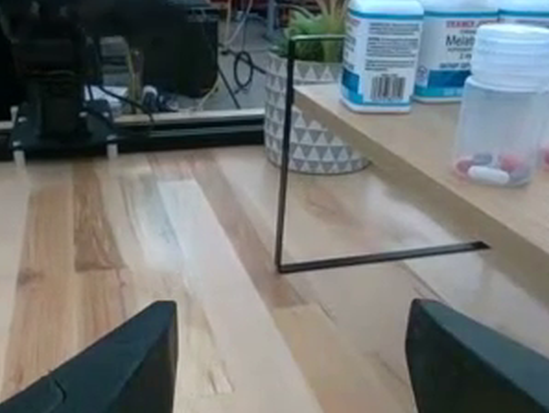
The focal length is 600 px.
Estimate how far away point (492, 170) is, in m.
0.248
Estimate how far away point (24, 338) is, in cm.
39.2
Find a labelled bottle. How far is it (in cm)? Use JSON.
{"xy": [385, 11], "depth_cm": 33.5}
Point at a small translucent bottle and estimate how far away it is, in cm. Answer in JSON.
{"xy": [516, 48], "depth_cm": 23.2}
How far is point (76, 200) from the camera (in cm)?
60.0
